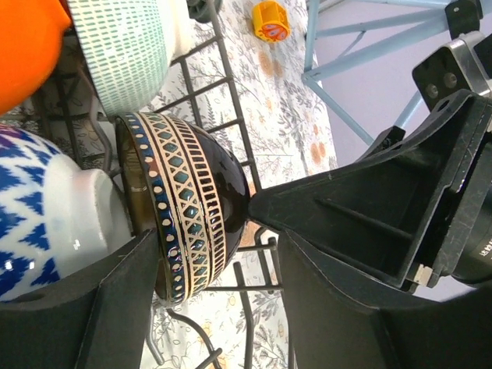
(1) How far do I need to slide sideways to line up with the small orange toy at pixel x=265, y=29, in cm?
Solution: Right: 6.0cm.
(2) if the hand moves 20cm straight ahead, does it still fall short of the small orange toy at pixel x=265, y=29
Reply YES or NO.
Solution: YES.
